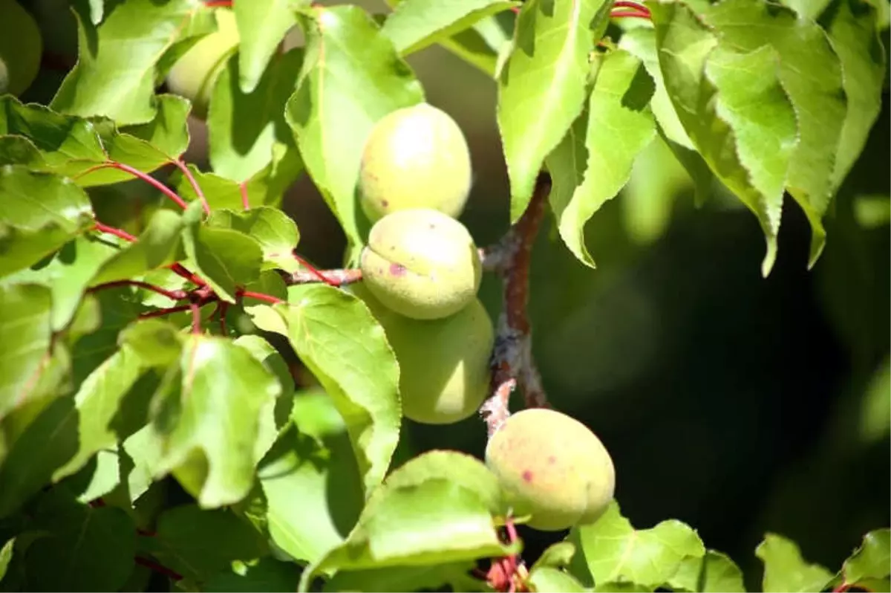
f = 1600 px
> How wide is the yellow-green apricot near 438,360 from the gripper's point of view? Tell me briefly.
roughly 36 mm
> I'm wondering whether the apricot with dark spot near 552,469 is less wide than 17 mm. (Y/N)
N
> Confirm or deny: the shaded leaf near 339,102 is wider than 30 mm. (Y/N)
Y
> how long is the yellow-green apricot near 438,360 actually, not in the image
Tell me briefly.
It's 54 mm long.
